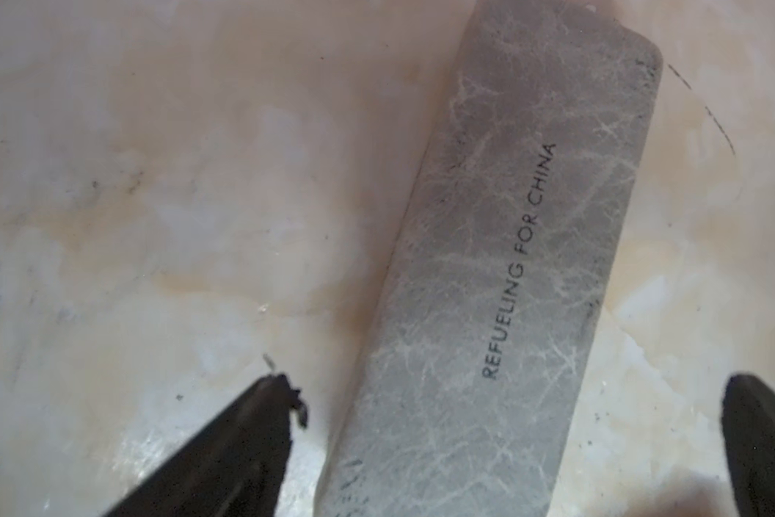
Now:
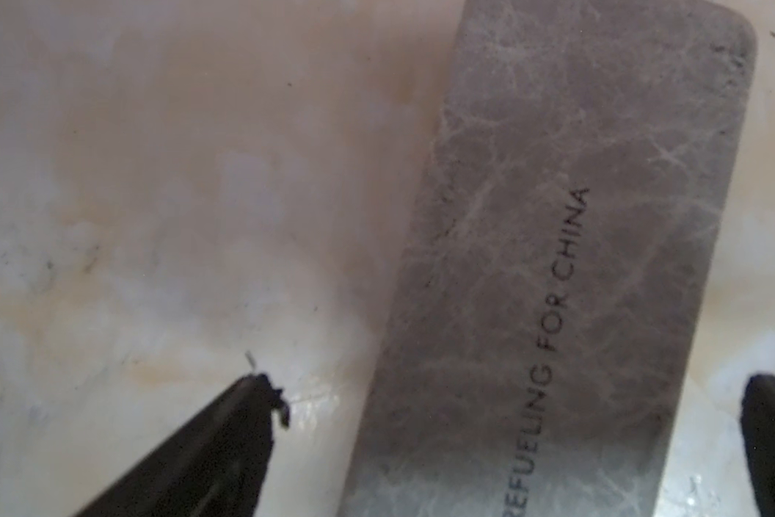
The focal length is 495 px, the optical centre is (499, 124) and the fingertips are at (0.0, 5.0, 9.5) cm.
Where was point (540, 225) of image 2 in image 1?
[522, 166]
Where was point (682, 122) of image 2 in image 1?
[616, 107]
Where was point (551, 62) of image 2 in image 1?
[536, 57]
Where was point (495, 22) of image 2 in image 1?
[501, 25]
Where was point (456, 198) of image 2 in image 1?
[467, 141]
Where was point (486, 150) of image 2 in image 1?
[489, 111]
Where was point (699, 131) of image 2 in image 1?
[625, 114]
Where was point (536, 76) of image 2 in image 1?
[526, 65]
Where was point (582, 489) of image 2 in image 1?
[538, 353]
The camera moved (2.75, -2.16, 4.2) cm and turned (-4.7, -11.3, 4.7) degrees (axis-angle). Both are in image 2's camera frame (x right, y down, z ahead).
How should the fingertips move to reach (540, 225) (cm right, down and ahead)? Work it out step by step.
In image 1: (522, 166)
Lens distortion: small
With the camera's turn undone = (522, 166) rotated by (4.7, 11.3, -4.7) degrees = (624, 120)
Shift in y = 120 - 225 = -105 px
Pixels from centre = 120 - 124 = -4 px
Depth = (focal length × move down - pixels from centre × move ahead) / shift = (495 × (-2.16) - (-4) × 4.2) / (-105) = (-1069.2 - (-16.8)) / (-105) = -1052.4 / (-105) = 10.0 cm
Right of the camera = (x - centre x) × depth / focal length = (540 - 499) × 10.0 / 495 = 0.8 cm
Down from the camera = (y - centre y) × depth / focal length = (225 - 124) × 10.0 / 495 = 2.0 cm
Offset = (right, down, depth) - fingertips = (0.8, 2.0, 10.0) - (0.0, 5.0, 9.5) = (0.8, -3.0, 0.5) cm
Between the fingers? no
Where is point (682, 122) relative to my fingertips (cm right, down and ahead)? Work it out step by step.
In image 1: (616, 107)
Lens distortion: small
With the camera's turn undone = (616, 107) rotated by (4.7, 11.3, -4.7) degrees = (723, 49)
Shift in y = 49 - 122 = -73 px
Pixels from centre = 49 - 124 = -75 px
Depth = (focal length × move down - pixels from centre × move ahead) / shift = (495 × (-2.16) - (-75) × 4.2) / (-73) = (-1069.2 - (-315)) / (-73) = -754.2 / (-73) = 10.3 cm
Right of the camera = (x - centre x) × depth / focal length = (682 - 499) × 10.3 / 495 = 3.8 cm
Down from the camera = (y - centre y) × depth / focal length = (122 - 124) × 10.3 / 495 = 0.0 cm
Offset = (right, down, depth) - fingertips = (3.8, 0.0, 10.3) - (0.0, 5.0, 9.5) = (3.8, -5.0, 0.8) cm
Between the fingers? no
